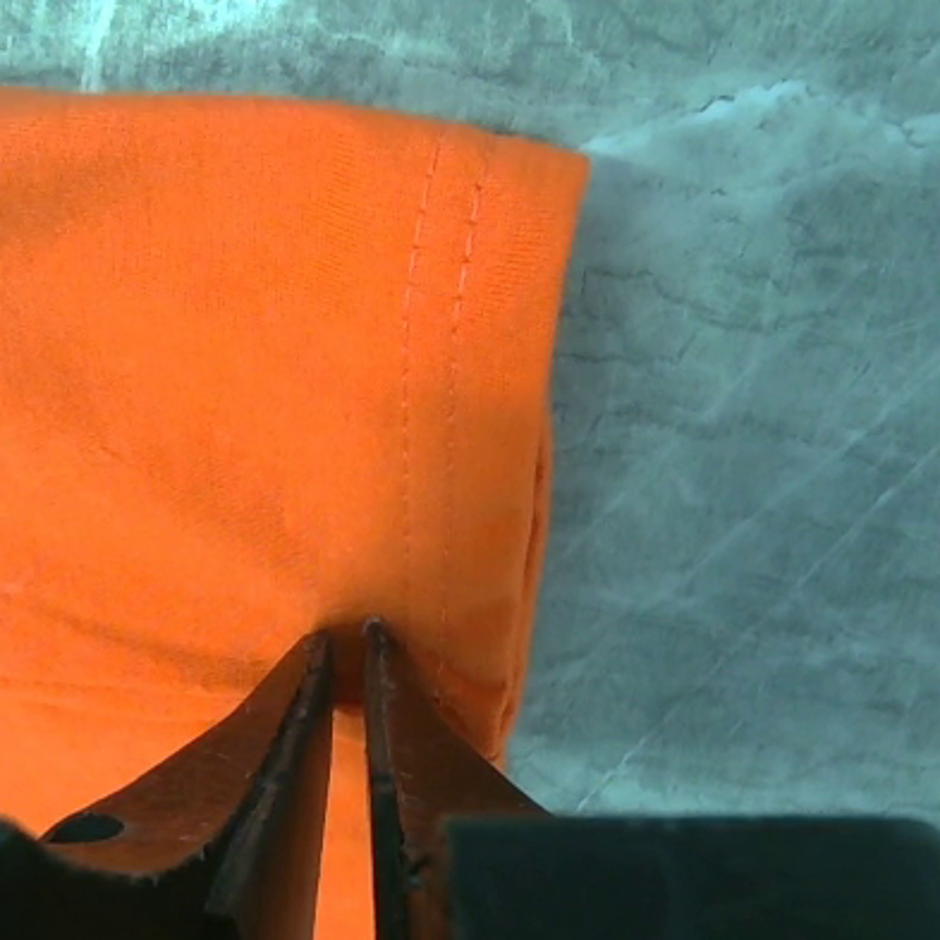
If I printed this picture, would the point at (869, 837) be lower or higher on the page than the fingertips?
lower

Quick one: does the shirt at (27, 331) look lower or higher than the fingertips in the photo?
higher

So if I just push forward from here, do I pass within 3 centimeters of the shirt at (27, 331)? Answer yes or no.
no

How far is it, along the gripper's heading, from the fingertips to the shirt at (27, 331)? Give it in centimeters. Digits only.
2.2

